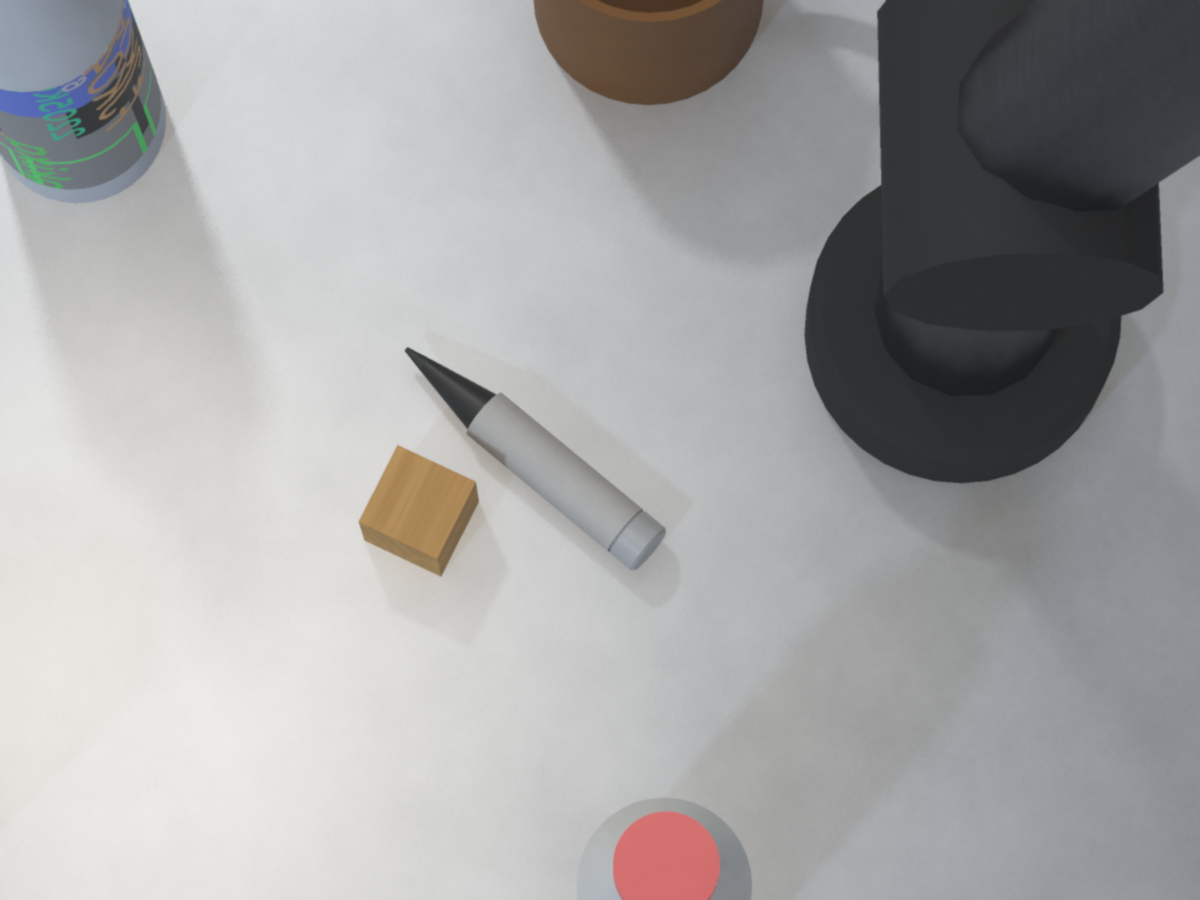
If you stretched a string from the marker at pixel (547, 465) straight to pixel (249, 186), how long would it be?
approximately 0.14 meters
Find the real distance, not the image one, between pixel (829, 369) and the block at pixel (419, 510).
approximately 0.14 meters
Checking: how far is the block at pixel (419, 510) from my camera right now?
approximately 1.16 meters
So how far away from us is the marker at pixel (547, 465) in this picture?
approximately 1.18 meters
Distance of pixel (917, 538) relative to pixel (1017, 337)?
approximately 0.11 meters
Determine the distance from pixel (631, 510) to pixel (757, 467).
approximately 0.05 meters
